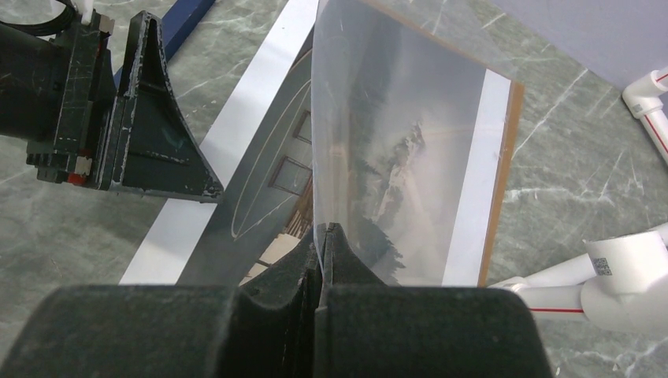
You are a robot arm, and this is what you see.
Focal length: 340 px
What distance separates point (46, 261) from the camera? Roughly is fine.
Approximately 27 cm.
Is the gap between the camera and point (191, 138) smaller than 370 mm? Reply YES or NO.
YES
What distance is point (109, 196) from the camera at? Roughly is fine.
The camera is 29 cm from point (109, 196).
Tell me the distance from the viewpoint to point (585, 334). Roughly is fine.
That's 36 cm.
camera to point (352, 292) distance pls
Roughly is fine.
Approximately 3 cm.
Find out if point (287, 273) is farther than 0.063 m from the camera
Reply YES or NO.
YES
